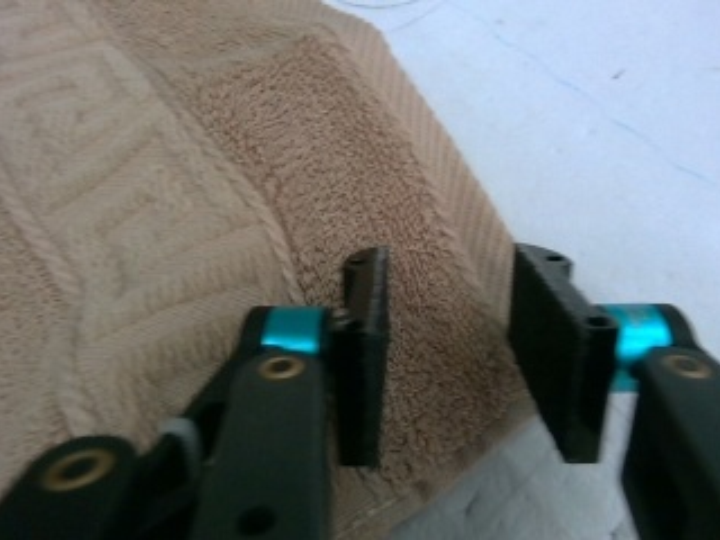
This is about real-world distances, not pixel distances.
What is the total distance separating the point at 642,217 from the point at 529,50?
0.059 metres

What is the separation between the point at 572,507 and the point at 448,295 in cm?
4.9

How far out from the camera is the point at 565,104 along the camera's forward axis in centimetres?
12.9

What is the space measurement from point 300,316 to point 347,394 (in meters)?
0.015

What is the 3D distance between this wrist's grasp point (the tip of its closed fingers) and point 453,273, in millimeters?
16

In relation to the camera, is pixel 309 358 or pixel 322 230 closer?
pixel 309 358

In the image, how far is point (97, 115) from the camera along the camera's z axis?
5.30 inches

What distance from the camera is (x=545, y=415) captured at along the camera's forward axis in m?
0.077

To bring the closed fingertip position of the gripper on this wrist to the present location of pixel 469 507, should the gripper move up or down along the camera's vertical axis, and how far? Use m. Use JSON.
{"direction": "down", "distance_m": 0.040}

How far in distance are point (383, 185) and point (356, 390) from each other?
0.052 m

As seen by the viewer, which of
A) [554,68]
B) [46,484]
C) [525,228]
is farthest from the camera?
[554,68]

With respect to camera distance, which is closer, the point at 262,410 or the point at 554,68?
the point at 262,410

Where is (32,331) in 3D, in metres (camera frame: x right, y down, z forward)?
(-0.065, 0.012, 0.103)

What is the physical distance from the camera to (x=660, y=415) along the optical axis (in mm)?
60

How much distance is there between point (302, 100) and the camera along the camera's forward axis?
0.411 ft

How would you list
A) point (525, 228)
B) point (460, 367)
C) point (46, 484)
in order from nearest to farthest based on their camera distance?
point (46, 484)
point (460, 367)
point (525, 228)

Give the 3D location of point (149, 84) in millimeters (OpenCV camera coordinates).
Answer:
(-57, -51, 138)

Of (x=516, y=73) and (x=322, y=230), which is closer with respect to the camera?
(x=322, y=230)

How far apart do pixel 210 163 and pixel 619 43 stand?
0.118 meters

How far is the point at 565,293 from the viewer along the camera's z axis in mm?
75

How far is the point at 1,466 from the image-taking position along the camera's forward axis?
0.093 m

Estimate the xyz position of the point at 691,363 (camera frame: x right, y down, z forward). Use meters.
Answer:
(0.047, 0.013, 0.066)

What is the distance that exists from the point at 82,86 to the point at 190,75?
3.1 cm

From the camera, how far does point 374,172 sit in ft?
0.369

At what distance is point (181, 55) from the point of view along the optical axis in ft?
0.465

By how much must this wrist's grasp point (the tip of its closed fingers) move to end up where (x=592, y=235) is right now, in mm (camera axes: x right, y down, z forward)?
(39, -15, 4)

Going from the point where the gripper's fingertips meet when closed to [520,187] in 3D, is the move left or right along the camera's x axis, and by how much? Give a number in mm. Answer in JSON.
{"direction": "right", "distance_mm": 23}
